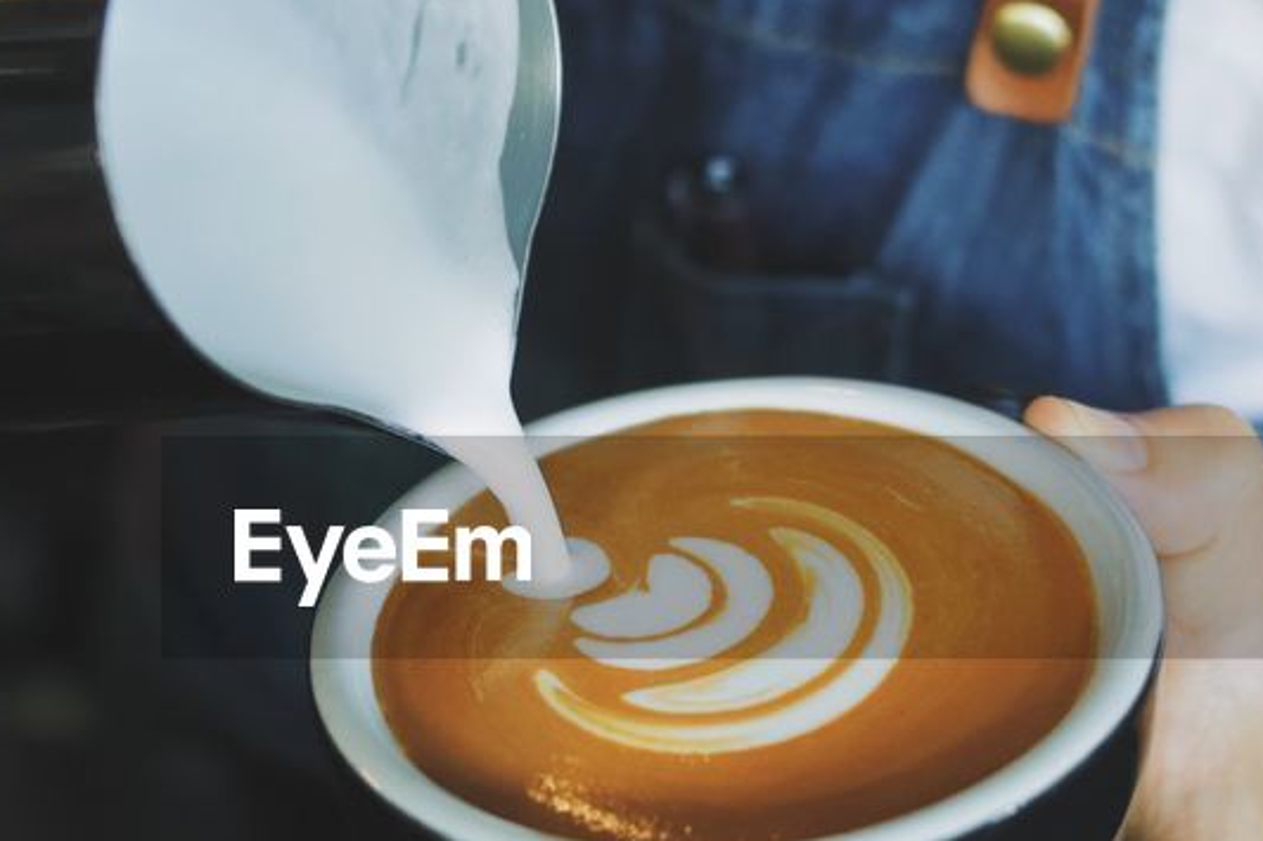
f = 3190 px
Give an estimate of the overall length of the coffee crema. I need it in millimetres.
around 94 mm
How far from the camera would you say the black milk pitcher at column 55, row 74 is, in millimetres?
Its depth is about 351 mm.
